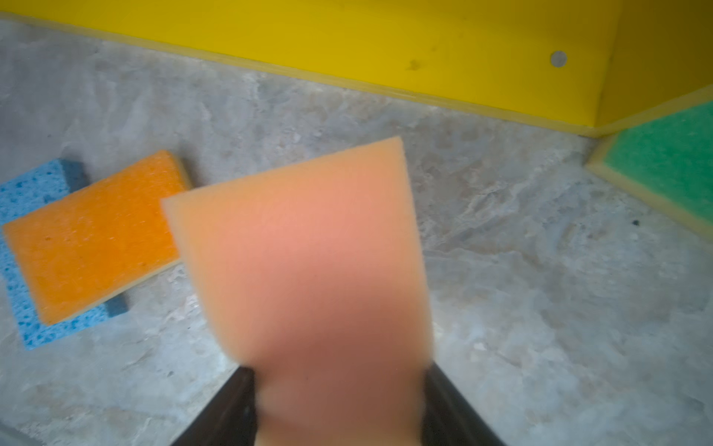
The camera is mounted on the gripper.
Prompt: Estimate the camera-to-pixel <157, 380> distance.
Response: Depth: 19.9 cm.

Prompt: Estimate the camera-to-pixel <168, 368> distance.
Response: Depth: 19.8 cm.

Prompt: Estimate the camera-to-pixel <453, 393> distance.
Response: Depth: 6.9 cm.

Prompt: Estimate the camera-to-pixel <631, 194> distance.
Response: Depth: 16.6 cm.

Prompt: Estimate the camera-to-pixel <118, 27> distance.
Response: Depth: 18.6 cm.

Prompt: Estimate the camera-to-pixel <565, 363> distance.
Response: Depth: 17.1 cm.

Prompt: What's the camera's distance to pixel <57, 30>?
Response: Its depth is about 20.0 cm.

